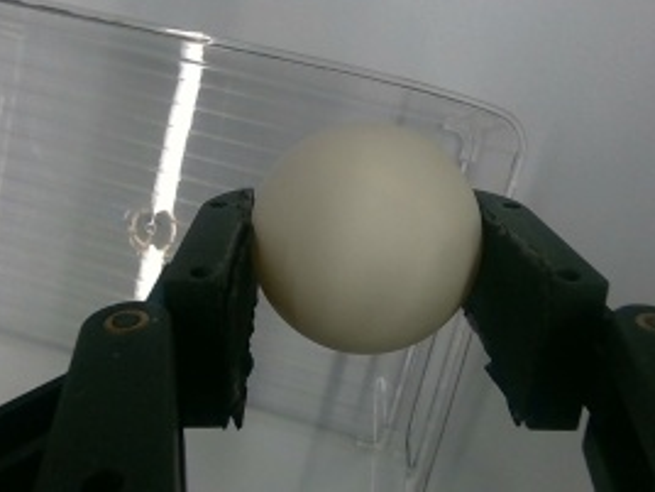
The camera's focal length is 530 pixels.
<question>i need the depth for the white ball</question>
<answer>It's 83 mm away.</answer>
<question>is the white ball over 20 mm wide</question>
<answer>Yes</answer>
